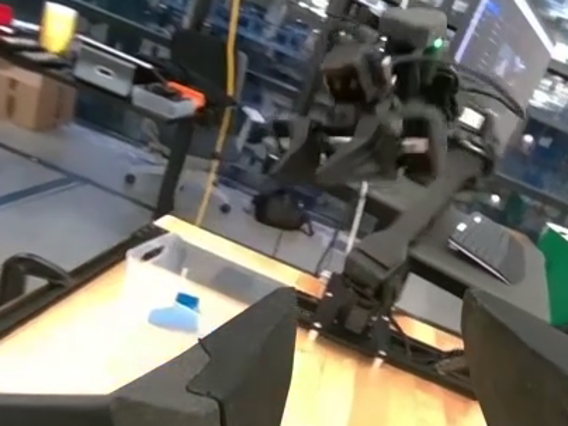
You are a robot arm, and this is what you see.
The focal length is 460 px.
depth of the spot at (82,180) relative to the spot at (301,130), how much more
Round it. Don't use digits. two hundred fifty-five centimetres
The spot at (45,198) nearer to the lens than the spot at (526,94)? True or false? false
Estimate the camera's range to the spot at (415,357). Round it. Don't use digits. sixty-nine centimetres
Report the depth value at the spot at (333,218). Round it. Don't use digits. three hundred thirty-two centimetres
